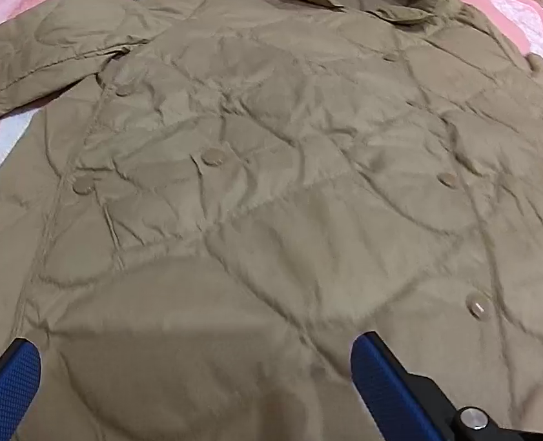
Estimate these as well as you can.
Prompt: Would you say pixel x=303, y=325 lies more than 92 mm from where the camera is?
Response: Yes

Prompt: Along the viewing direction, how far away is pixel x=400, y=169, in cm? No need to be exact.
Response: About 23 cm

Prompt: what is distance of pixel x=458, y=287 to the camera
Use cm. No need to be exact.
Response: About 18 cm

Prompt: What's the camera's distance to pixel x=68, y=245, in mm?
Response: About 183 mm

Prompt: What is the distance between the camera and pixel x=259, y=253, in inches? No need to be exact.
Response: About 7 in

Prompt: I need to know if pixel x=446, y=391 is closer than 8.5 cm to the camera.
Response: No

